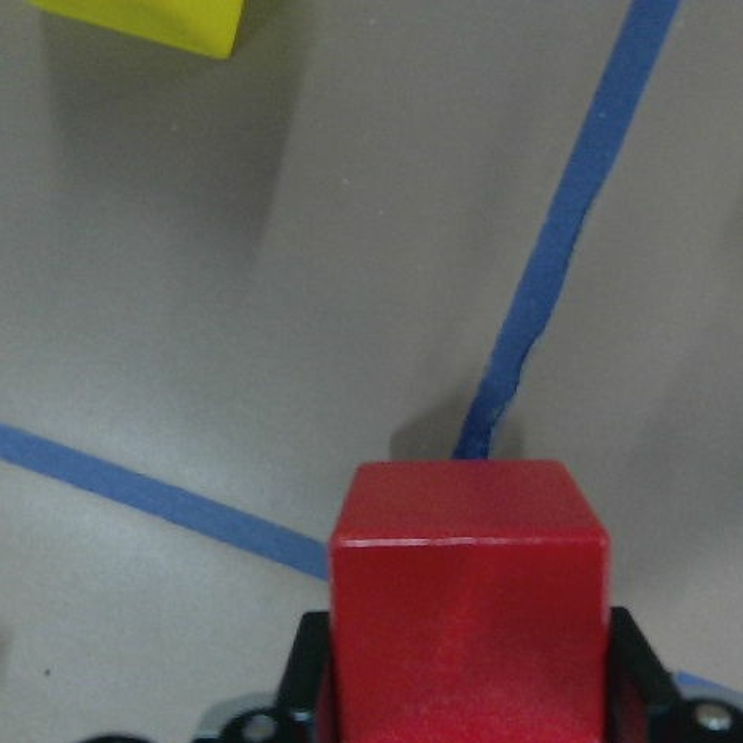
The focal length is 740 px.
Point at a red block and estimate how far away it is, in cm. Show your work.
Position in the image: (471, 562)
Opposite edges: (332, 613), (608, 613)
Size in pixels = 608 - 332 = 276 px
True size: about 4.8 cm
Depth = focal length * true size / size in pixels = 740 * 4.8 / 276 = 12.9 cm
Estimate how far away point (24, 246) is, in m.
0.182
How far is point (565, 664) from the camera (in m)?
0.129
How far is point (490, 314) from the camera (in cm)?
17.7
